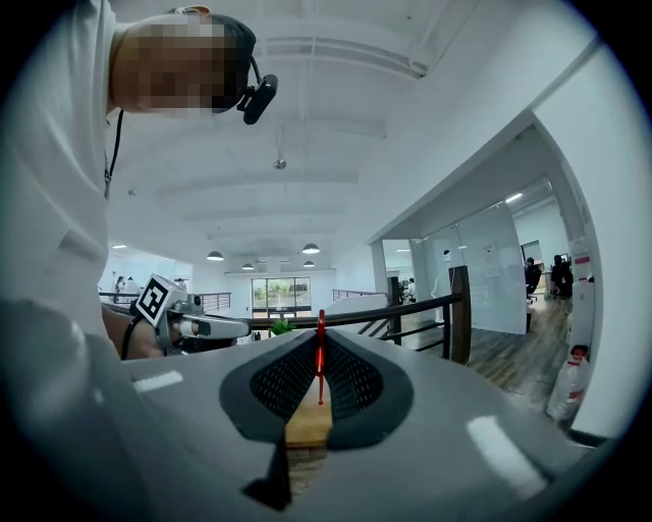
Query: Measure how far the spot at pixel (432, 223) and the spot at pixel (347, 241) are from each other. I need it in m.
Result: Roughly 2.49 metres
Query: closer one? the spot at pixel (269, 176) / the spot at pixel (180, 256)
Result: The spot at pixel (269, 176)
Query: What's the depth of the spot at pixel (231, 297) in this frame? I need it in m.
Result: Roughly 5.84 metres
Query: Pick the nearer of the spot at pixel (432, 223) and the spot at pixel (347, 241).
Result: The spot at pixel (432, 223)
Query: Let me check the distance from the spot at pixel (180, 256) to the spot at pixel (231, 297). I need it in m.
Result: Roughly 2.62 metres
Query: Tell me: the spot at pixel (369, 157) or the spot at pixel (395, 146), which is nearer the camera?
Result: The spot at pixel (395, 146)
